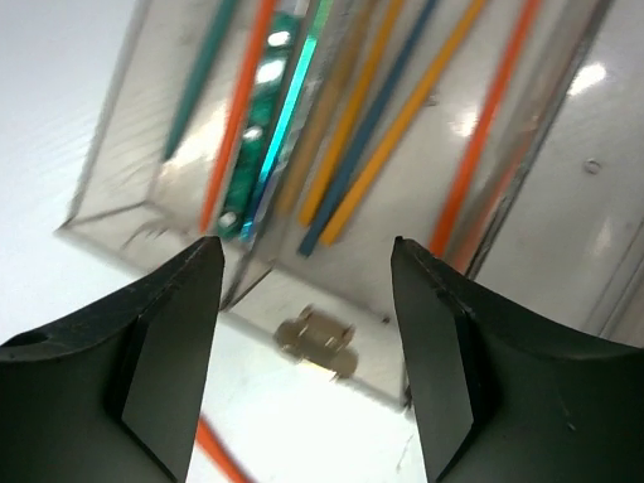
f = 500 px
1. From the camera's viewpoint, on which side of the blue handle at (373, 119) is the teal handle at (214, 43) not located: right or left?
Right.
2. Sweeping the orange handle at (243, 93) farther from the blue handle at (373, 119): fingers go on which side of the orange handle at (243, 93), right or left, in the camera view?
Right.
